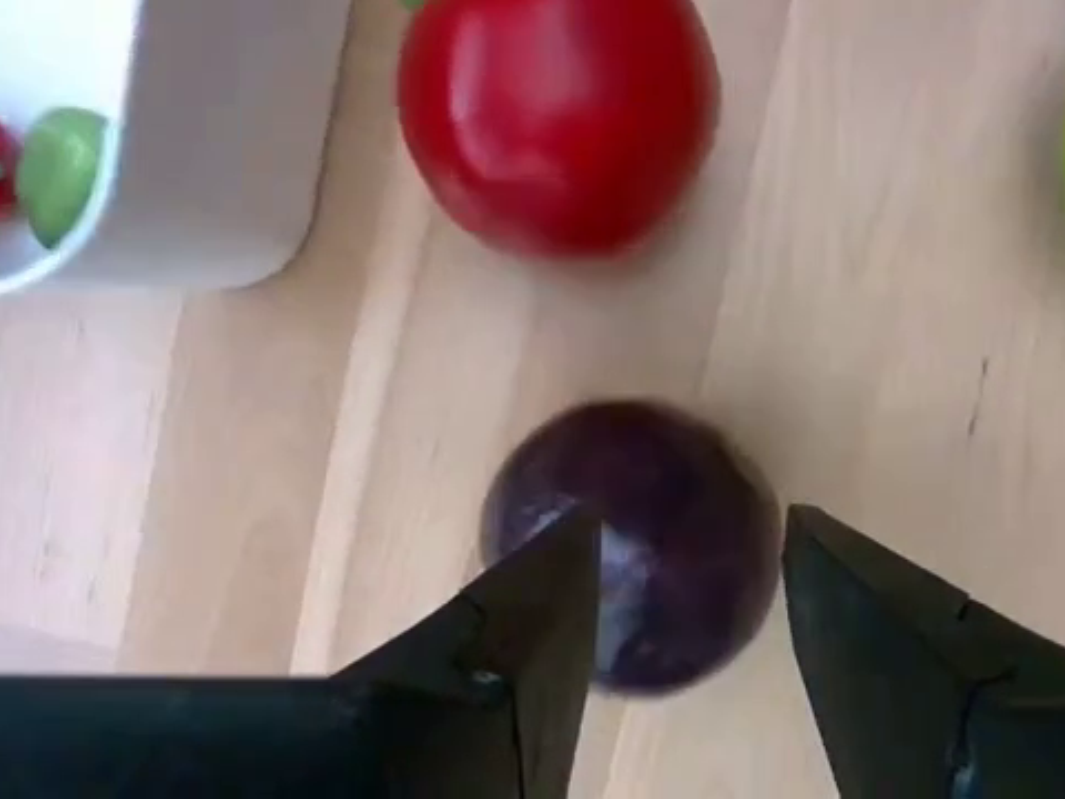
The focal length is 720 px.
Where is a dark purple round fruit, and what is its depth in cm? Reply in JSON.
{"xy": [631, 462], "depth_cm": 14.4}
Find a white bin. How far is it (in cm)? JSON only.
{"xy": [207, 74], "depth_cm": 13.0}
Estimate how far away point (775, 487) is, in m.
0.20
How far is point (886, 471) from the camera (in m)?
0.20
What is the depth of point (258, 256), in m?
0.17
